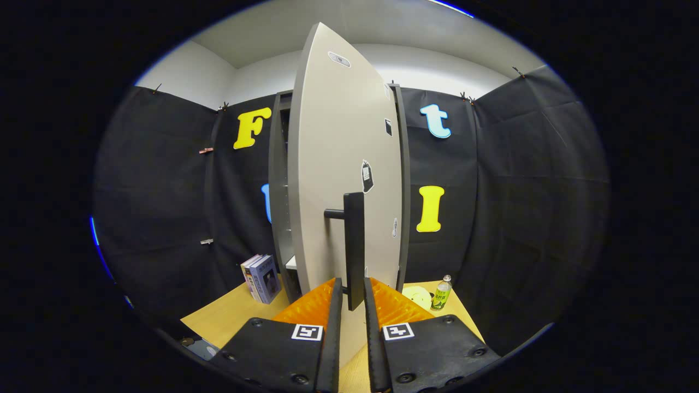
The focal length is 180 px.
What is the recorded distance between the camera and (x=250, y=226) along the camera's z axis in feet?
2.90

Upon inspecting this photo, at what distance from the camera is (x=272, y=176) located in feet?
1.43

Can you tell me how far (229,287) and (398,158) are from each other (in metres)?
1.33

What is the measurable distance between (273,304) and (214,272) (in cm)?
61.8

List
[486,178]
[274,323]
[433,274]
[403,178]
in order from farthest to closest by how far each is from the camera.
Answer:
[433,274] → [486,178] → [403,178] → [274,323]

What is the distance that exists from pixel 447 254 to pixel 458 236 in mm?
144

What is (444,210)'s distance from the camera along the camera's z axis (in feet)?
3.01

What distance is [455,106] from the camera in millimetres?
841

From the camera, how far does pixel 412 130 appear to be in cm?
88.8

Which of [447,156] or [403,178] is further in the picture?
[447,156]

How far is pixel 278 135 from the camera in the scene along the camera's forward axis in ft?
1.48

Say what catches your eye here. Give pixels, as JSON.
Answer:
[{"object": "door handle", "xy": [354, 245]}]

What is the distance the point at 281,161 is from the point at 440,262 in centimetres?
104.7

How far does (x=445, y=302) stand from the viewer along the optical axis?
52.7 centimetres

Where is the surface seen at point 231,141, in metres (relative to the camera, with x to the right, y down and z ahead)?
(-0.750, -0.438, 0.853)

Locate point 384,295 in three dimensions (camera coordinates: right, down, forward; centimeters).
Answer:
(2.1, 7.4, 10.8)

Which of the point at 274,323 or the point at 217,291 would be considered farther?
the point at 217,291

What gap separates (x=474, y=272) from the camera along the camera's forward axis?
0.83m
